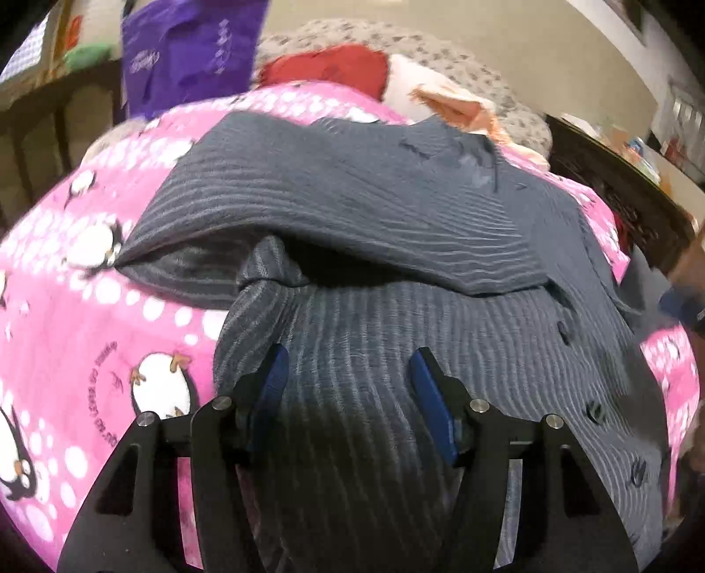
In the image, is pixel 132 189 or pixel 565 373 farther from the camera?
pixel 132 189

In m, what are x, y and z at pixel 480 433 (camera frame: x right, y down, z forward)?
(0.037, 0.041, 0.062)

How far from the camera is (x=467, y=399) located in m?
0.077

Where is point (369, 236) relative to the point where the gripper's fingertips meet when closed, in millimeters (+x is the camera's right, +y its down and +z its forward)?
(10, -60, 3)

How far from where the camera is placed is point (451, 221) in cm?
18.9

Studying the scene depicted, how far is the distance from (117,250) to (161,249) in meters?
0.057

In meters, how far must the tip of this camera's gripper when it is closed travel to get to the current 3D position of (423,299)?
0.049

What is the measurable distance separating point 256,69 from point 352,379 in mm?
1017

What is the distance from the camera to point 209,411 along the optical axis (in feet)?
0.222

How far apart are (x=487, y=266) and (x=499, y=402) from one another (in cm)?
9.1

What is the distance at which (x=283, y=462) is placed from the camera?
8.1cm

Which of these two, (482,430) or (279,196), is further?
(279,196)

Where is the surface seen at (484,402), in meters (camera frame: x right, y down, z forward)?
(0.044, 0.037, 0.075)

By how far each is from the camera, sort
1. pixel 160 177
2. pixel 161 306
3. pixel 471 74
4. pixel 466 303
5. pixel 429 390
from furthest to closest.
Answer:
pixel 471 74, pixel 160 177, pixel 466 303, pixel 161 306, pixel 429 390

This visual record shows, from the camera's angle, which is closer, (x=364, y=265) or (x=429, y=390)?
(x=429, y=390)

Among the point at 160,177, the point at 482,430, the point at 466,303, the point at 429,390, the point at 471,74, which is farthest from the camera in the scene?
the point at 471,74

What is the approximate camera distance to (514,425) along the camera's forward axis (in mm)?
66

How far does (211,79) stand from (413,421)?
0.650 metres

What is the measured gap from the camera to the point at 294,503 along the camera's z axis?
0.071 m

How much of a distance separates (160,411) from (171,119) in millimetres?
346

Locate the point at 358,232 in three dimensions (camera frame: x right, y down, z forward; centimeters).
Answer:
(0.4, -2.7, 13.1)

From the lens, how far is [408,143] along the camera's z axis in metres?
0.261

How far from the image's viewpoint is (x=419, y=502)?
0.253 ft

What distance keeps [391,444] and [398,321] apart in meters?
0.057

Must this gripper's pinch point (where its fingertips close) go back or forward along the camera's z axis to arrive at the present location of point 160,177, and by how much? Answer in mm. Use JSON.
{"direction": "forward", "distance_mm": 42}

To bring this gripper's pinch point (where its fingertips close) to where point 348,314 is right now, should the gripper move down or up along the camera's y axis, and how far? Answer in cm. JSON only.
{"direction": "up", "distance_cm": 2.3}

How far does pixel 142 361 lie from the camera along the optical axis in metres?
0.092
